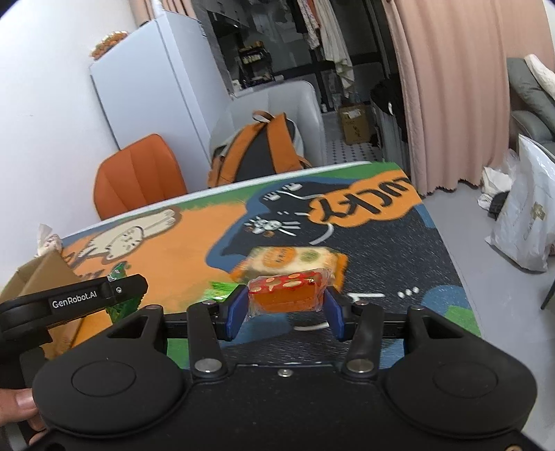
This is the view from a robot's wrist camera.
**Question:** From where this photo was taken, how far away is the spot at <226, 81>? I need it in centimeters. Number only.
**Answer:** 144.1

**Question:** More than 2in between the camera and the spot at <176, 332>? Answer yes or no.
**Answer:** yes

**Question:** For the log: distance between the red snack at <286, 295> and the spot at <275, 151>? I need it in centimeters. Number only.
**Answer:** 63.5

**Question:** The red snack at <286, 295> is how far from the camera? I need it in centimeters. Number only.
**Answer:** 13.5

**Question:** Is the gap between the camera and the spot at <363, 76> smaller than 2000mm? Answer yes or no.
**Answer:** no

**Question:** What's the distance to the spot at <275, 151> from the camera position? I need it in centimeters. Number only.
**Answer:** 71.6

